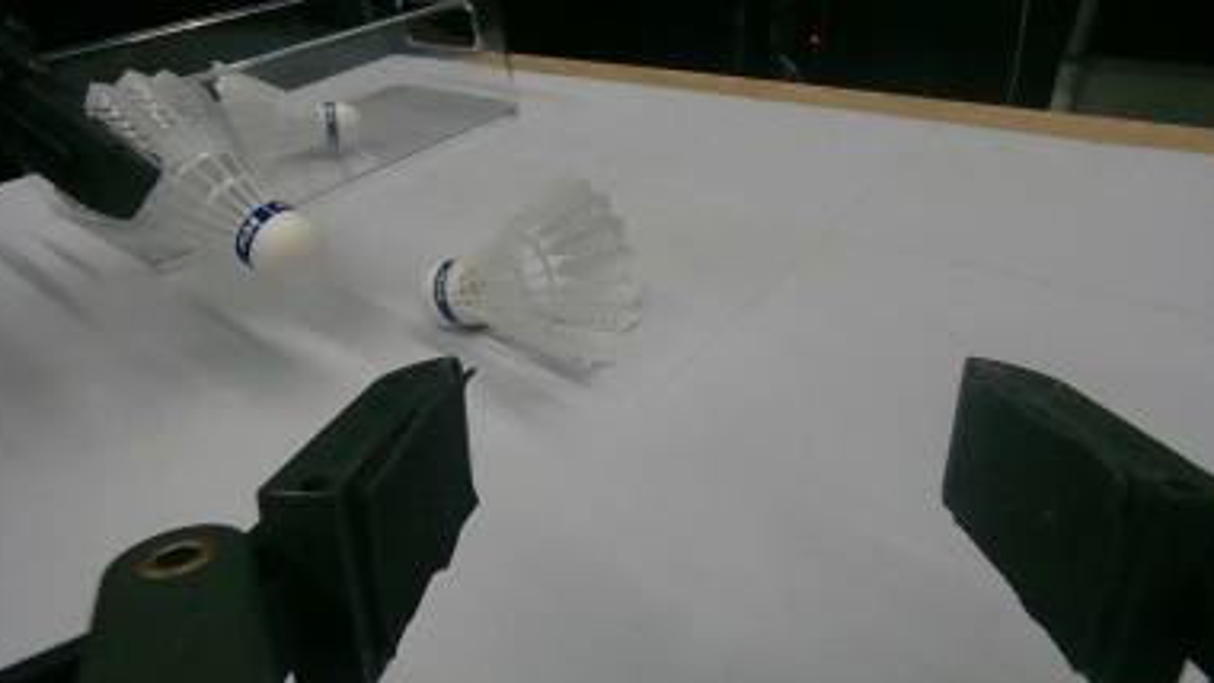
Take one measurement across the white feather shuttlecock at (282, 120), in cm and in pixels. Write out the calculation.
Physical size: about 3.5 cm
Endpoints: (269, 160), (291, 93)
Size in pixels = sqrt((291 - 269)^2 + (160 - 93)^2) = 71 px
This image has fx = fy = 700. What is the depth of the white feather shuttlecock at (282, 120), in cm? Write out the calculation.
Distance = focal length * physical size / size in pixels = 700 * 3.5 / 71 = 34.5 cm
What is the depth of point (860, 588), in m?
0.161
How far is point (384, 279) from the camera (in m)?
0.303
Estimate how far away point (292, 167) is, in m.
0.362
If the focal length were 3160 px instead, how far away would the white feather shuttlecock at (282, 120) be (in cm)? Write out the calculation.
Distance = focal length * physical size / size in pixels = 3160 * 3.5 / 71 = 155.8 cm
